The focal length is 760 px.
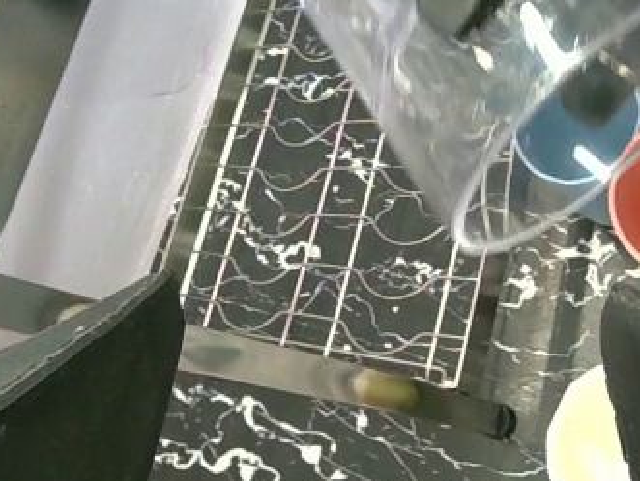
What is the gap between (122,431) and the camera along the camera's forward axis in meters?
0.12

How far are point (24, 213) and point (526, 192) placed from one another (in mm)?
578

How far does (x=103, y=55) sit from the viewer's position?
70.8 centimetres

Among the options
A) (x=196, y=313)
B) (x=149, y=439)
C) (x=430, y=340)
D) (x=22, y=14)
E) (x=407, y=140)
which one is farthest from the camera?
(x=196, y=313)

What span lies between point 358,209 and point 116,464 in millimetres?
495

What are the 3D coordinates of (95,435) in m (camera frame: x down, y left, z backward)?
(0.028, 0.032, -0.115)

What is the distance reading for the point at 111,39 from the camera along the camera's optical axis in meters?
0.71

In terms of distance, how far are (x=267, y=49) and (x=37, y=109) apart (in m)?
0.52

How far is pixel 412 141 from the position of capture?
0.558ft

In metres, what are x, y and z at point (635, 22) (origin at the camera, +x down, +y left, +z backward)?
(-0.041, -0.059, -0.136)

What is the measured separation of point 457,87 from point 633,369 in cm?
6.5

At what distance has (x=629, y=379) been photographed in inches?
4.98

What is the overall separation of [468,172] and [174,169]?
64.2cm

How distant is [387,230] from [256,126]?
199mm

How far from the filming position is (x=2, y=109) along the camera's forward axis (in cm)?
24.2

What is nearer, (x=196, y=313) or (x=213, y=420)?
(x=213, y=420)

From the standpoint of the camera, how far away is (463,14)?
0.14 m

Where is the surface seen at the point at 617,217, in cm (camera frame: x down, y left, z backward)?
(-1.1, -13.9, -34.3)

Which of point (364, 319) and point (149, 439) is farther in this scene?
point (364, 319)

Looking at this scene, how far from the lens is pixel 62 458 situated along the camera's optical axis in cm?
10.4

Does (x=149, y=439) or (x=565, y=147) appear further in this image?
(x=565, y=147)

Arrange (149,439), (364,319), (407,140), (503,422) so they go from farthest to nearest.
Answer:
(364,319) > (503,422) > (407,140) > (149,439)

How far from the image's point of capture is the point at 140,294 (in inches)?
5.42
